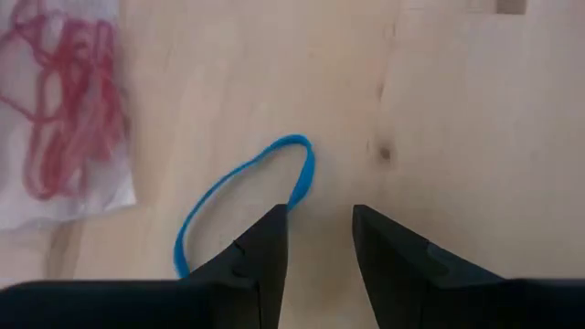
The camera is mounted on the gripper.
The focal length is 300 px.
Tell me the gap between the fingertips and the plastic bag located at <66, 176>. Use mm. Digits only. 128
